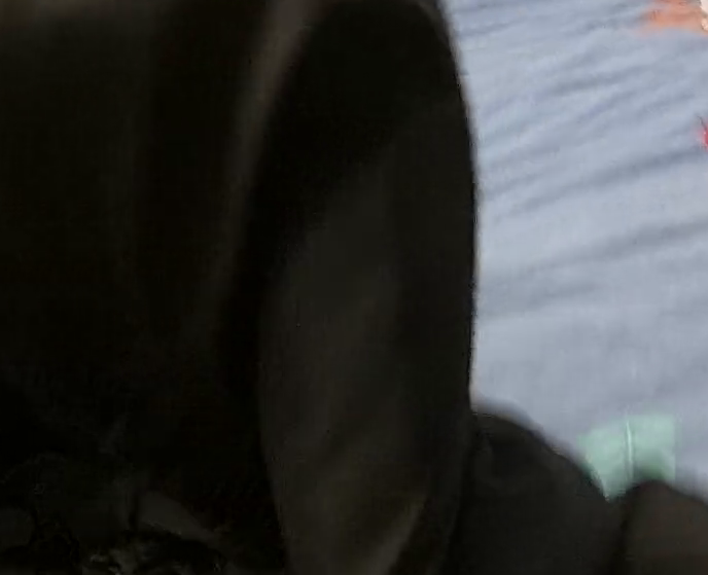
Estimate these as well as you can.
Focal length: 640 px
Camera-to-point <632, 117> range in meters? Roughly is fine. Digits only. -> 0.51
Let me know the depth of point <482, 64>. Report lengths in meters. Roughly is fine. Digits only. -> 0.73
How far apart are point <505, 386> and point <674, 473> in real space, point to point in meters? Roughly is fine. Digits only. -> 0.12
What's the distance to point <675, 308> from the camera position in meters? Roughly is fine. Digits only. -> 0.34
What's the distance to point <503, 397> from the camera position in meters? Roughly is fine. Digits only. -> 0.35
What distance is point <665, 375> from the camera at in meters? Roughly is fine. Digits only. -> 0.31
